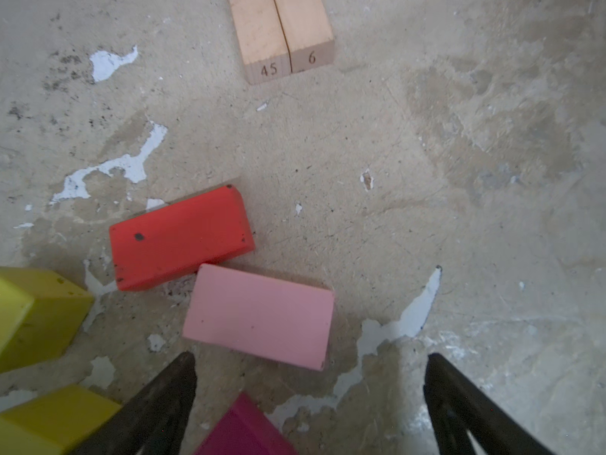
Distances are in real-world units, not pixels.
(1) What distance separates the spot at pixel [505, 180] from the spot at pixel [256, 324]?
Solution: 13.7 centimeters
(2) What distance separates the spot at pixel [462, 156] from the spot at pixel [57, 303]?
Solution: 19.9 centimeters
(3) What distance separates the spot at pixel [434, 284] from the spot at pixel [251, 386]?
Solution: 9.5 centimeters
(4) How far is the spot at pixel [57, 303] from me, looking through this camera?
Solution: 11.1 centimeters
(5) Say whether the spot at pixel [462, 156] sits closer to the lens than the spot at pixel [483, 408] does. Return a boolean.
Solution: false
